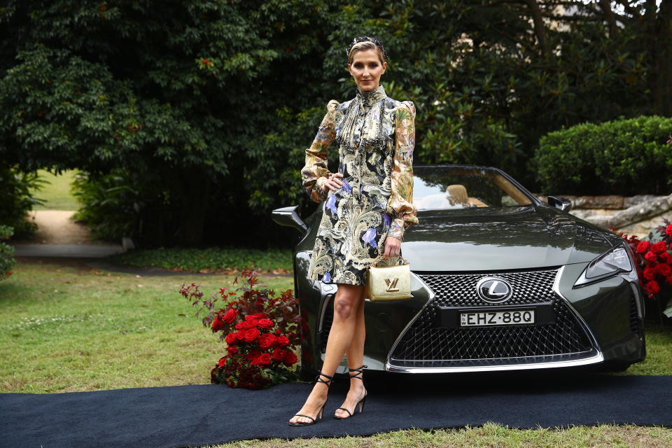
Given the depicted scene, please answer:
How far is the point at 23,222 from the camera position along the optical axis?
50.9 feet

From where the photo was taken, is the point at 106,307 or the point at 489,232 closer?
the point at 489,232

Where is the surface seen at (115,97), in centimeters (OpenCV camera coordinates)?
(-339, -194, 1021)

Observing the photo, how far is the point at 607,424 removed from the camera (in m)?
3.00

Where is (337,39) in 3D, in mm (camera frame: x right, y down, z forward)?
(29, -3014, 10844)

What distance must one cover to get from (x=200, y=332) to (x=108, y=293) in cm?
282

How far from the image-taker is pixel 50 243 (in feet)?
50.0

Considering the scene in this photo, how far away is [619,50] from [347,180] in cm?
836

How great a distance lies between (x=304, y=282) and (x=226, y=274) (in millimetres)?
6952

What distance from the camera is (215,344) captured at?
521cm

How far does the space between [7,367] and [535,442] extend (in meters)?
3.60

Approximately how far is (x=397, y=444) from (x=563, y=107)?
8.33m

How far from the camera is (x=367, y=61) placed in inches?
123

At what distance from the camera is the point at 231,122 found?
1158cm

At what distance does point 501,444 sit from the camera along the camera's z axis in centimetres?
279

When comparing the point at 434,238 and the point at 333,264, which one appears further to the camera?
the point at 434,238

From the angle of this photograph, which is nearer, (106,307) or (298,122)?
(106,307)

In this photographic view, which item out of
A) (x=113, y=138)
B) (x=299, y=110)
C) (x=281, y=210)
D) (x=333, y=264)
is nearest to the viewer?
(x=333, y=264)

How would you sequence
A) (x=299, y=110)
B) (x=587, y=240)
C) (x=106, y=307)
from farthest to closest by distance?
(x=299, y=110) → (x=106, y=307) → (x=587, y=240)

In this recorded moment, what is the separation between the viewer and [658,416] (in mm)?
3078

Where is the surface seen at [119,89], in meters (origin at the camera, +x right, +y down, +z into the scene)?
(-3.36, -2.08, 10.30)

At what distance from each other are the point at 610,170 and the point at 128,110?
22.2 feet

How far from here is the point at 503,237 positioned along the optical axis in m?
3.69
